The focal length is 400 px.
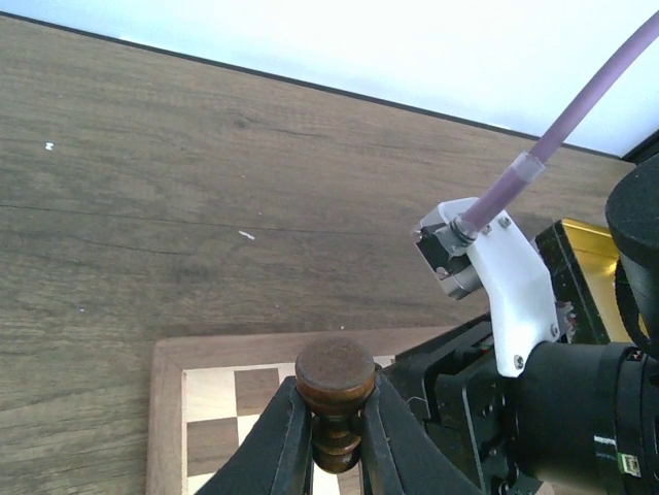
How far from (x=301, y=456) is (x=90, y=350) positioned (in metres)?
0.26

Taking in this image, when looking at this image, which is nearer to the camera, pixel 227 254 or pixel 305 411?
pixel 305 411

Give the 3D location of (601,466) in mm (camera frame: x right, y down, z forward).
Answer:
(90, 72, 134)

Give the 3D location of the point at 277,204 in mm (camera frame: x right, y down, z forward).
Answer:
(-55, -45, 397)

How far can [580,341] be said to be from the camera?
40.8 cm

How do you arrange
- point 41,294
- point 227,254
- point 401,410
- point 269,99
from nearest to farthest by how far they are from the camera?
point 401,410, point 41,294, point 227,254, point 269,99

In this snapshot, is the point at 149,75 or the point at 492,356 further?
the point at 149,75

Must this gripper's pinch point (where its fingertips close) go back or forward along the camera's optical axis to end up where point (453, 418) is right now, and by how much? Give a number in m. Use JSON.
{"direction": "forward", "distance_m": 0.055}

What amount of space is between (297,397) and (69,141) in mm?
375

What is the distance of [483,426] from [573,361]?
0.04 metres

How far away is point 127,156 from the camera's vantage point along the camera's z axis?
0.36 metres

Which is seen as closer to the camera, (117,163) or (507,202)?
(507,202)

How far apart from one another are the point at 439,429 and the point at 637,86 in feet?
2.42

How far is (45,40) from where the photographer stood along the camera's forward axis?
40.3 centimetres

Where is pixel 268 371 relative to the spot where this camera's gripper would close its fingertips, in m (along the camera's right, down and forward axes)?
(-0.046, 0.050, 0.186)

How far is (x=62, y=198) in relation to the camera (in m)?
0.32

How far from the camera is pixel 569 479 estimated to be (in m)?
0.14

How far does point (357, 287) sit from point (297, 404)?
1.000 feet

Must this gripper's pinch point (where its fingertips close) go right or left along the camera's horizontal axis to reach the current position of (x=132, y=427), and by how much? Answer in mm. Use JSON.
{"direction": "left", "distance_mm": 130}

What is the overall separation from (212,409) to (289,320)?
0.327 ft

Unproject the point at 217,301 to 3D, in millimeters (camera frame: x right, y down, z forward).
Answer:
(-93, 40, 322)

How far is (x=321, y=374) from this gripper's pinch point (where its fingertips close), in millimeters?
22

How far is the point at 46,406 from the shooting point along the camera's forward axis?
247 mm

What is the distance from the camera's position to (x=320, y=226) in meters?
0.40

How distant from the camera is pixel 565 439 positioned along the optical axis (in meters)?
0.14

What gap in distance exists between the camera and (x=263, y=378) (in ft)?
0.91

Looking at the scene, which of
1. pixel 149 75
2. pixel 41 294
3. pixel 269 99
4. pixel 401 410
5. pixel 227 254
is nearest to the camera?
pixel 401 410
